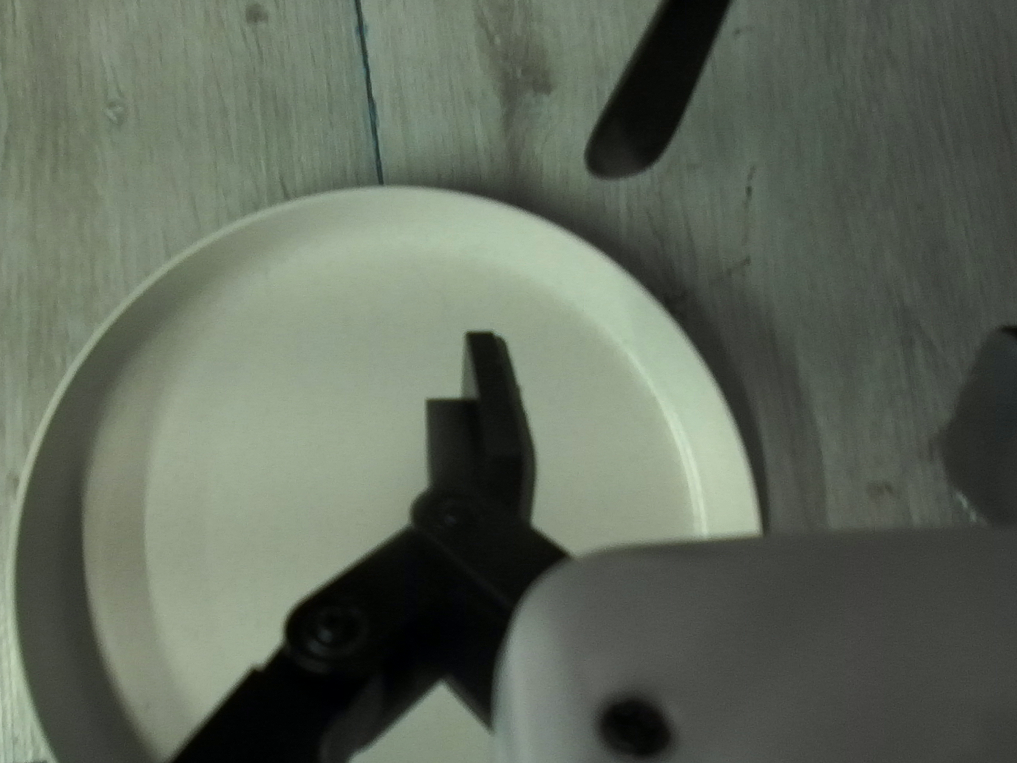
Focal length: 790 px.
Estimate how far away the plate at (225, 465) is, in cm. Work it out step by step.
Physical size ≈ 23.6 cm
Opposite edges: (16, 561), (666, 312)
Size in pixels = √((666 - 16)² + (561 - 312)²) = 696 px
Distance from the camera = focal length × physical size / size in pixels = 790 × 23.6 / 696 = 26.8 cm
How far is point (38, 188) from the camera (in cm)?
28.9
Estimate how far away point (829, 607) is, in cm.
7.6
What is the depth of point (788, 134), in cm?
32.1
